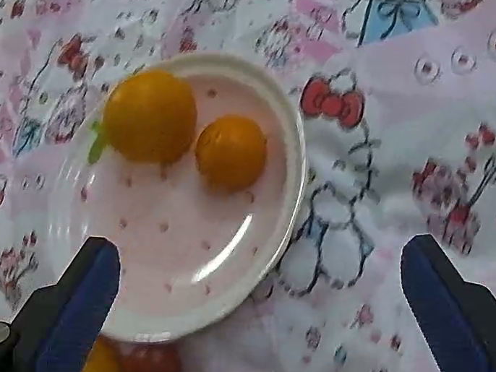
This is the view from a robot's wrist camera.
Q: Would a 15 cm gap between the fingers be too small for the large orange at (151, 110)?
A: No
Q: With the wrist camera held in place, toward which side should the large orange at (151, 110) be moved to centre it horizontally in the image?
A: Right
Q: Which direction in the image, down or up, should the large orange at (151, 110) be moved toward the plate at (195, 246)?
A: Down
